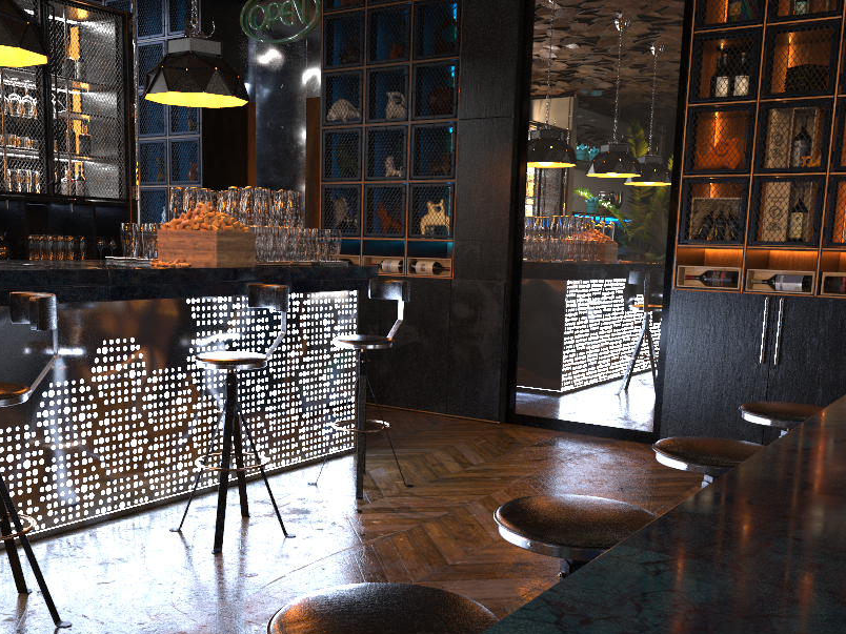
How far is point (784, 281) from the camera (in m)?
5.661
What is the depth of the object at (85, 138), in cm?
764.2
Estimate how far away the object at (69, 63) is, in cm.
743.6
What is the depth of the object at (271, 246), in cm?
520.0
